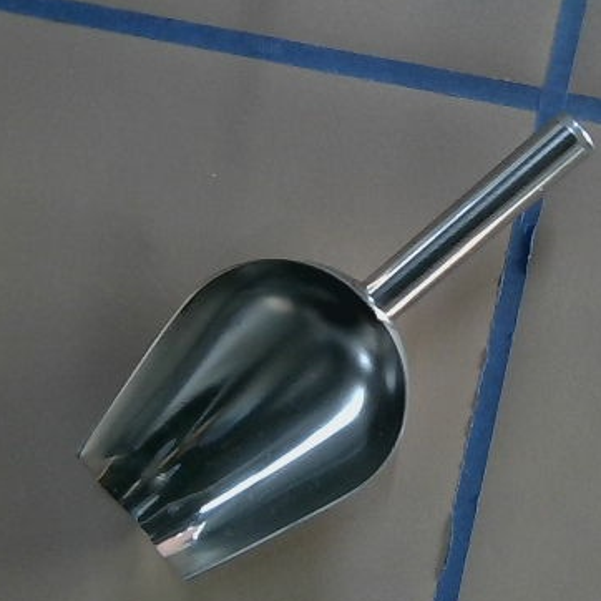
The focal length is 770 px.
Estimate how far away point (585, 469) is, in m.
0.326
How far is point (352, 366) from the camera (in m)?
0.295
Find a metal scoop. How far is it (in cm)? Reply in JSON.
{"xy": [264, 409], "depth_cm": 30.1}
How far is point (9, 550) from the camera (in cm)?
34.1
